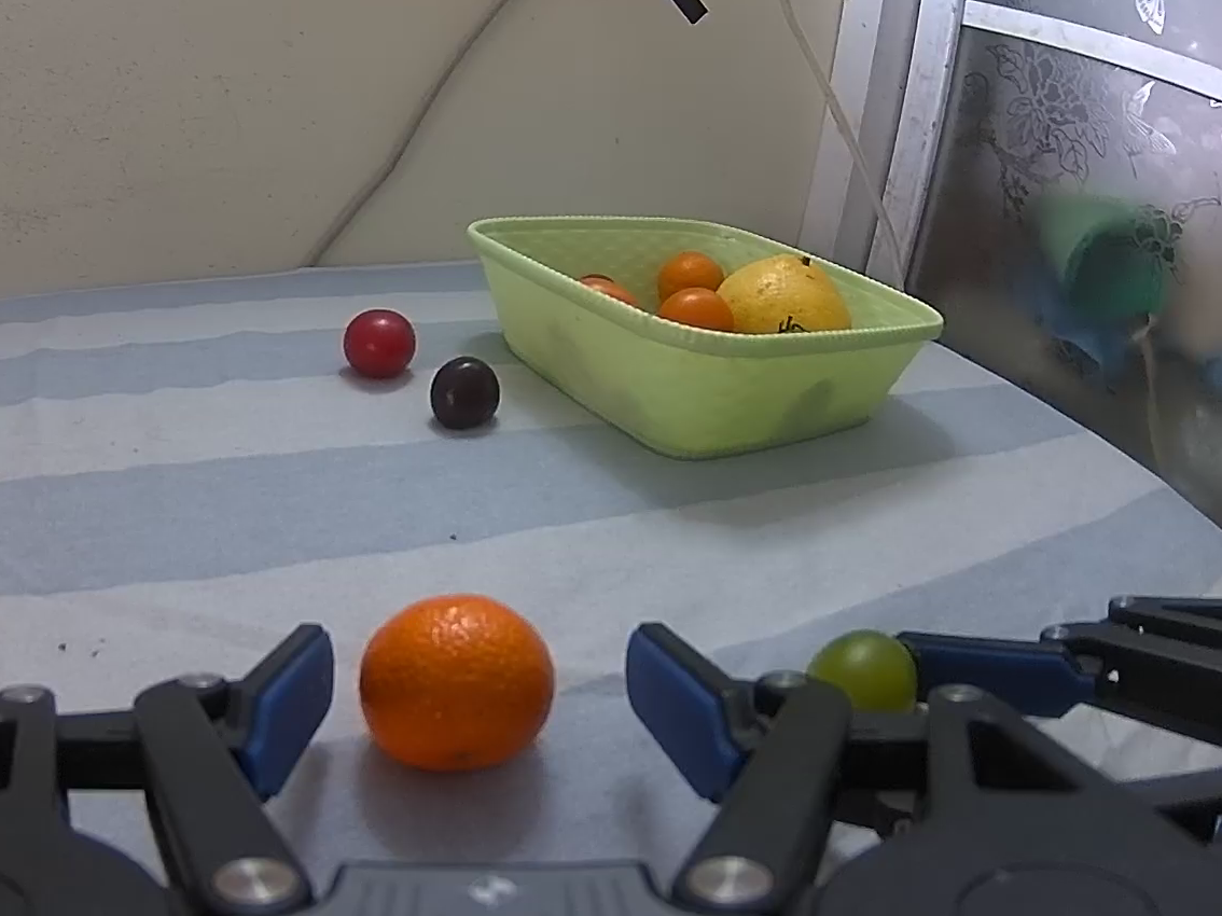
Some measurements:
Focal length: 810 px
Input: Tell me the distance from the viewpoint to the red fruit at pixel (378, 343).
A. 0.12 meters B. 0.19 meters C. 0.50 meters D. 0.31 meters
Output: D
Input: the red fruit at pixel (378, 343), width
No need to be exact.
Output: 0.03 meters
Input: Give the depth of the green tomato relative to the camera.
A. 0.16 meters B. 0.10 meters C. 0.06 meters
Output: A
